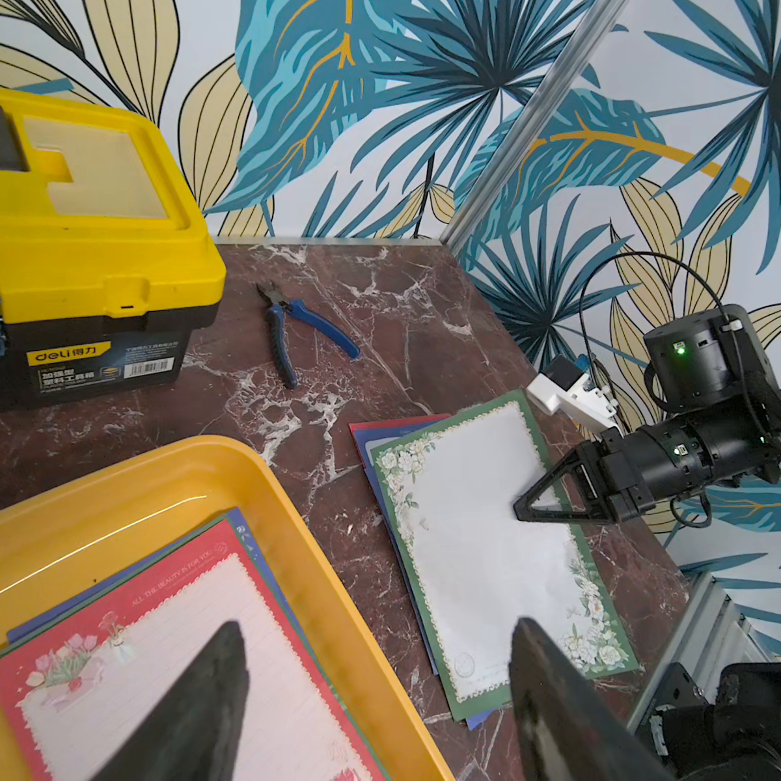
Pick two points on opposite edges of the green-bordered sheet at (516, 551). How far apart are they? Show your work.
Actual span ≈ 16.4 cm
Opposite edges: (411, 590), (580, 528)
Span in the image = sqrt((580 - 411)^2 + (590 - 528)^2) = 180 px
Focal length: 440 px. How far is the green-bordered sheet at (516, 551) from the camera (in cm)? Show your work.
Distance from the camera = focal length * actual span / span in the image = 440 * 16.4 / 180 = 40.1 cm
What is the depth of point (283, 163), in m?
0.594
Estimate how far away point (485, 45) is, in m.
0.622
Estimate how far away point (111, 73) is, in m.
0.417
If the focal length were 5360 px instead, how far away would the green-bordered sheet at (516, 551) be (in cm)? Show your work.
Distance from the camera = focal length * actual span / span in the image = 5360 * 16.4 / 180 = 488.4 cm
